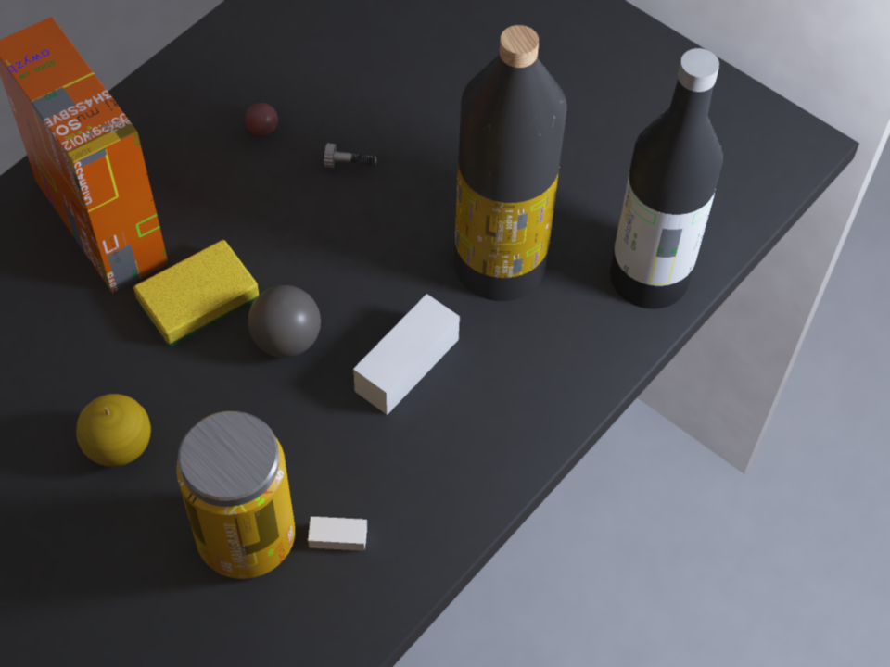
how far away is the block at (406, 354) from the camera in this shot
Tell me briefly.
I'd estimate 1.38 metres.

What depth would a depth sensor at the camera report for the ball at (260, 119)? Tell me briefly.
The camera is 1.53 metres from the ball at (260, 119).

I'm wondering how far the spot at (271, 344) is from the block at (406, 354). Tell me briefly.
Around 0.12 metres, point to point.

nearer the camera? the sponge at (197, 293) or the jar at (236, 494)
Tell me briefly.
The jar, by the look of it.

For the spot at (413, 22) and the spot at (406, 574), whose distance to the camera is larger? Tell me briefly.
The spot at (413, 22) is deeper.

